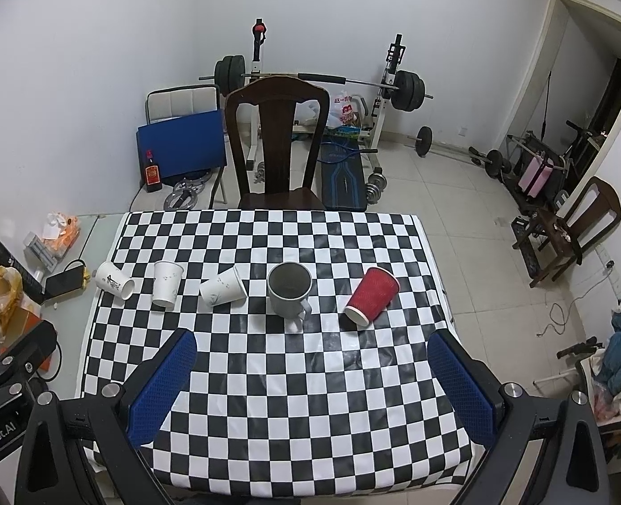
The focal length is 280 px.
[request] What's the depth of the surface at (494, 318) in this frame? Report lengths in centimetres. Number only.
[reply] 142.1
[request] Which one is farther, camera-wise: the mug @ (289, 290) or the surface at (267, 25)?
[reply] surface at (267, 25)
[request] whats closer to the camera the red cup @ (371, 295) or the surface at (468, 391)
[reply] surface at (468, 391)
